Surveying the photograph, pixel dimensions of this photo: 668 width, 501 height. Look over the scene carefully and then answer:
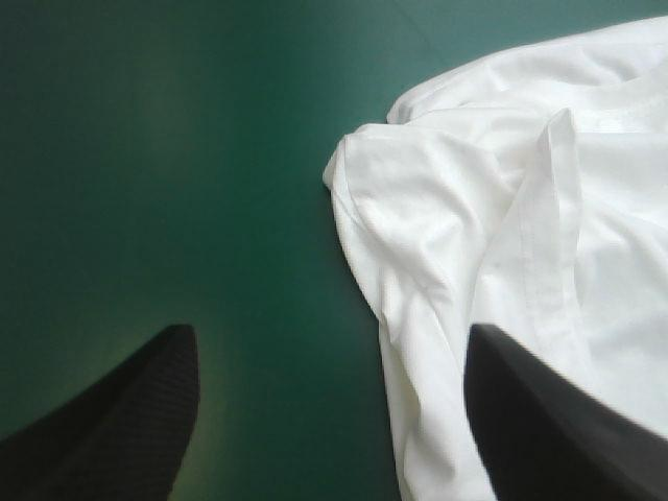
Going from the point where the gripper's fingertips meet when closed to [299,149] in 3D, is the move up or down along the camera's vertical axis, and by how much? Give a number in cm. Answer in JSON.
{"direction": "up", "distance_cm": 8.4}

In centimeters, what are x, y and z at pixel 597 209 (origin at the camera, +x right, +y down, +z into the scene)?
(17.1, -1.0, 33.2)

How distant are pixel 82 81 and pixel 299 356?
0.848 ft

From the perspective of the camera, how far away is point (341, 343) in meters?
0.327

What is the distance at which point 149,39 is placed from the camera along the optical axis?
1.285ft

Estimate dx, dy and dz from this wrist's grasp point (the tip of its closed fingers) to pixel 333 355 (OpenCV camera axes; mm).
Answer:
(1, 51, 206)

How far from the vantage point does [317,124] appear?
363mm

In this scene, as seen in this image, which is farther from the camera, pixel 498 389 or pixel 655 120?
pixel 655 120

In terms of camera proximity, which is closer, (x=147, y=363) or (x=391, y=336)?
(x=147, y=363)

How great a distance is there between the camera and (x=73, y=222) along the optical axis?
0.362m

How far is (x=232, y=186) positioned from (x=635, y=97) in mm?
277

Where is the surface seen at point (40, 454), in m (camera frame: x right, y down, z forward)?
(-0.038, 0.030, 0.068)

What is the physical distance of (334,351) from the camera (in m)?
0.326

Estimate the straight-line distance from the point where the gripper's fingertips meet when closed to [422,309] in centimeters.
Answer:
18.4

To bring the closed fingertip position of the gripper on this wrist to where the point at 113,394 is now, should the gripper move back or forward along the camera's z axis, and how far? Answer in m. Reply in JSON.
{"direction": "back", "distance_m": 0.034}

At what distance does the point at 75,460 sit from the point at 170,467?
40mm

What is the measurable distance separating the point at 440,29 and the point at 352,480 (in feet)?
1.003

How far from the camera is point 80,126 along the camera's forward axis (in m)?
0.379

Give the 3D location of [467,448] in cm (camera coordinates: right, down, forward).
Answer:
(7.0, 11.5, 26.7)

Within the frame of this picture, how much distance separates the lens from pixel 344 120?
362 millimetres

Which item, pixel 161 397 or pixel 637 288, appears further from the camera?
pixel 637 288

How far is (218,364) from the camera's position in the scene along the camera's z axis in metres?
0.331

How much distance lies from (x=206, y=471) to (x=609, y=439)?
0.967 feet

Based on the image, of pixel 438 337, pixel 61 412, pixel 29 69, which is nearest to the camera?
pixel 61 412

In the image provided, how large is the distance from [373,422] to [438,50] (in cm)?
25.5

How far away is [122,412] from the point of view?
82 mm

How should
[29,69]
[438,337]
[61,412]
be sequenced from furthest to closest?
[29,69] > [438,337] > [61,412]
